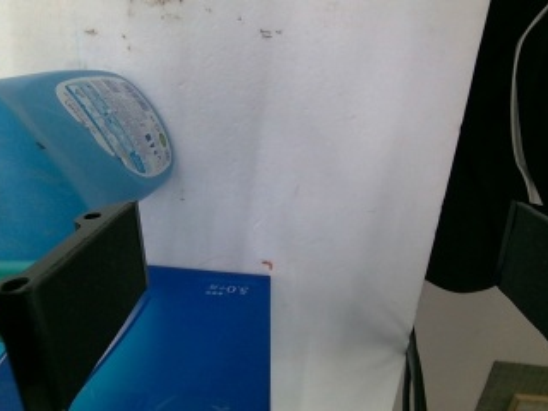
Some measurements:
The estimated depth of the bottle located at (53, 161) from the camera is 146 millimeters.
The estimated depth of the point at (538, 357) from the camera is 1198 millimeters.
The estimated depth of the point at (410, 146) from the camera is 304 millimeters.
